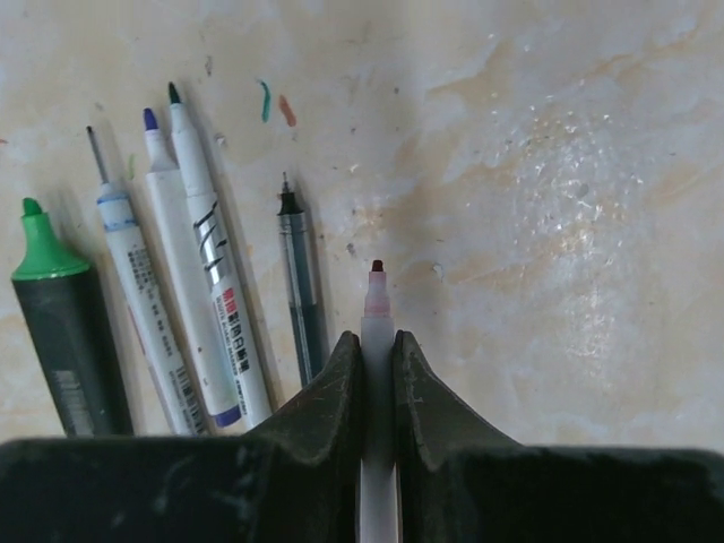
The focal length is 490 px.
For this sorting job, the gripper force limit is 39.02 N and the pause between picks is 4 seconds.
Q1. The point at (529, 217) — depth in meters? A rough figure will do. Leave out the unit.
A1. 0.15

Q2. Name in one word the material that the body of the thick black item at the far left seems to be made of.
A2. Plastic

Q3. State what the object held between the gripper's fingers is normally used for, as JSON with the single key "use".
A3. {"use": "writing or drawing"}

Q4. What's the camera depth reading for the point at (626, 132) in meters? A rough figure will do. Leave out the unit.
A4. 0.14

Q5. Please tell me the depth of the point at (54, 166) as seen from the camera. Report lengths in meters. A rough figure will do. Leave out the unit.
A5. 0.18

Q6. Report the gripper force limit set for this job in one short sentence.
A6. The gripper force limit is 39.02 N.

Q7. Going by depth from the camera, is the green-tipped black highlighter located at (63, 328) the nearer one relative to the white pen located at (376, 304)?
A7. no

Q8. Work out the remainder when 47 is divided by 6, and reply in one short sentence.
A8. The remainder is 5.

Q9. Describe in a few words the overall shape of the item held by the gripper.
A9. Long, thin and cylindrical

